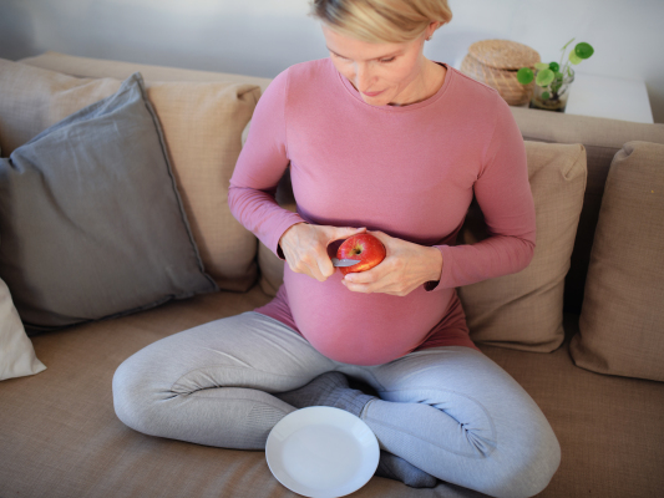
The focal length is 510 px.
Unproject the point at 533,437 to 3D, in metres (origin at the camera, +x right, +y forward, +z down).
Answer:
(0.38, 0.97, 0.36)

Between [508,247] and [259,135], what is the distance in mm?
599

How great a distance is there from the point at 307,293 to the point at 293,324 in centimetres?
13

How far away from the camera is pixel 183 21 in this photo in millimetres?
1794

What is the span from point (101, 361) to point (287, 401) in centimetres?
48

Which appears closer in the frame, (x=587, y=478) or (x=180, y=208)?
(x=587, y=478)

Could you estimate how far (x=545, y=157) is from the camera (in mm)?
1244

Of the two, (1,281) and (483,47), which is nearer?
(1,281)

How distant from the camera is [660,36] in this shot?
60.3 inches

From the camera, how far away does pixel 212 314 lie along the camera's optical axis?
4.79 ft

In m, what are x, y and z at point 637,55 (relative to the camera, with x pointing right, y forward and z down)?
(0.93, 1.57, -0.59)

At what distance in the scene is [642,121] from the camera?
56.9 inches

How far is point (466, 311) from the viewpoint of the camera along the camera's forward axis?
1364mm

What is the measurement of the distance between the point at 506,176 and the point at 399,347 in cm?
44

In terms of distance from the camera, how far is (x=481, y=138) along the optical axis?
1.01 metres

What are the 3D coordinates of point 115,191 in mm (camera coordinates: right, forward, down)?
(-535, 1248, -143)

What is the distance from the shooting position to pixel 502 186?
106 centimetres

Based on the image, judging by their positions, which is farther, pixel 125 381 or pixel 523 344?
pixel 523 344

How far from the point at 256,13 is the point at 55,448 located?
56.5 inches

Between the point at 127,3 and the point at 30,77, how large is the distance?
0.57m

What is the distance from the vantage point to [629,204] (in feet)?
3.96
